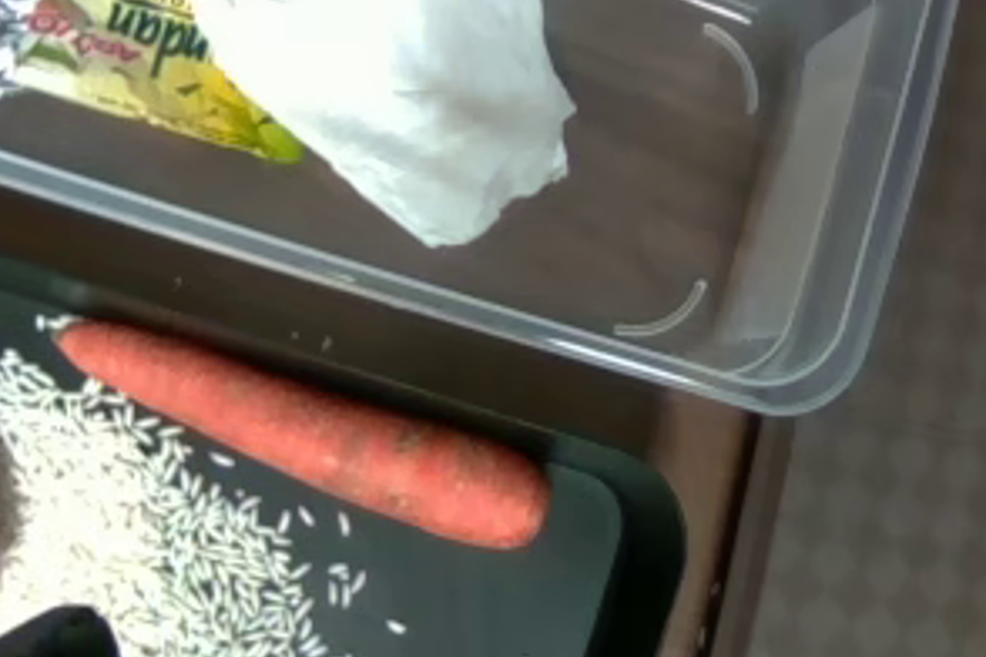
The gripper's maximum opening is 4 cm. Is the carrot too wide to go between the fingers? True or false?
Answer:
False.
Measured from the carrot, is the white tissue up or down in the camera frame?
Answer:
Up.
